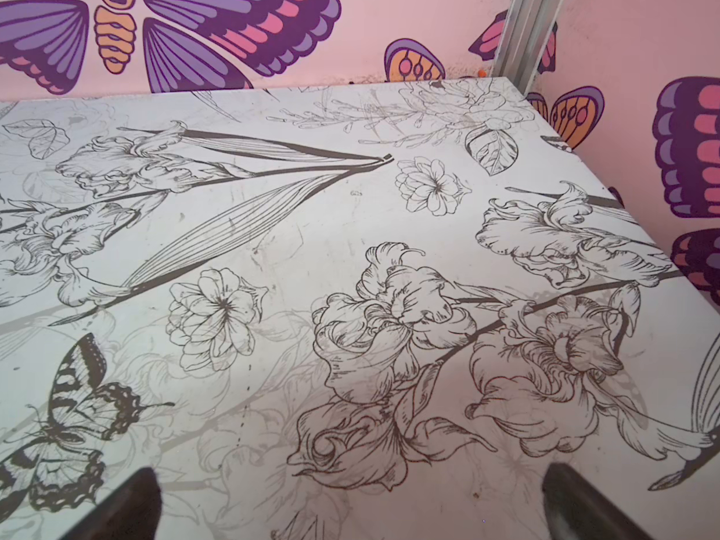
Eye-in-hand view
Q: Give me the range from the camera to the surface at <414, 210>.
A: Roughly 28.6 cm.
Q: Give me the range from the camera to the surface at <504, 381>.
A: Roughly 20.5 cm.
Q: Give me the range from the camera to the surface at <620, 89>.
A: Roughly 34.1 cm.
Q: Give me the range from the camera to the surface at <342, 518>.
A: Roughly 16.1 cm.
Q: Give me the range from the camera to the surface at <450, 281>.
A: Roughly 24.6 cm.
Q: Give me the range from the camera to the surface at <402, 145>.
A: Roughly 33.6 cm.
